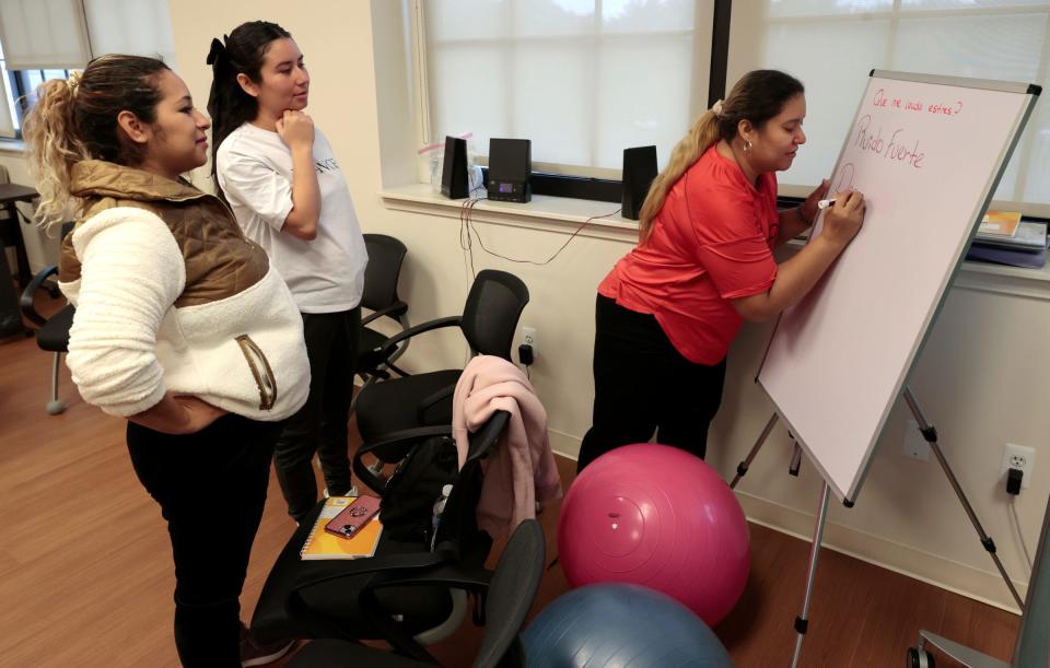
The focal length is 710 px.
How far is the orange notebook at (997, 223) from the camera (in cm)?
184.4
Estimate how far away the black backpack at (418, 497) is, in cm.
169.8
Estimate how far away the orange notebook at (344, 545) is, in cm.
162.5
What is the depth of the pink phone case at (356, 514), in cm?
169.5
